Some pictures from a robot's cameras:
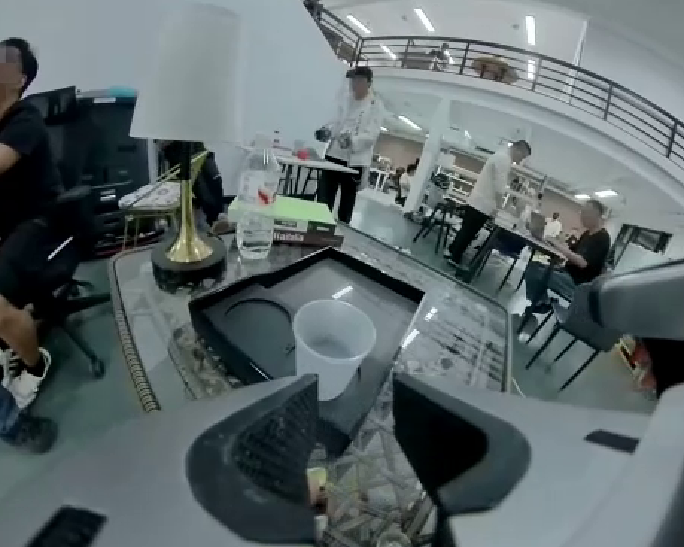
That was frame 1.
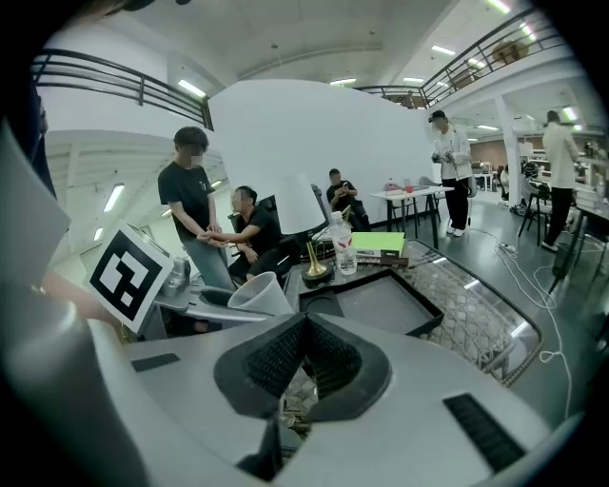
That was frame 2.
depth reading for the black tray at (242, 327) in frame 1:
9.7 inches.
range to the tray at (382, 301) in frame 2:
13.4 inches.
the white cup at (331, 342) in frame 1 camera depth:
8.2 inches.
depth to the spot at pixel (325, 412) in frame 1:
6.9 inches.
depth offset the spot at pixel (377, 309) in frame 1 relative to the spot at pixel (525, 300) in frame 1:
-71.5 inches.
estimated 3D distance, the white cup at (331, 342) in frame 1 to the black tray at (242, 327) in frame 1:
4.4 inches.
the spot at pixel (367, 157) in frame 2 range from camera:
86.7 inches.
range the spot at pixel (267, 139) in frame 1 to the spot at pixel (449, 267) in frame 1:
99.3 inches.
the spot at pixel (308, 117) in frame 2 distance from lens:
81.1 inches.
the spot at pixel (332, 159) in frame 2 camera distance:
88.8 inches.
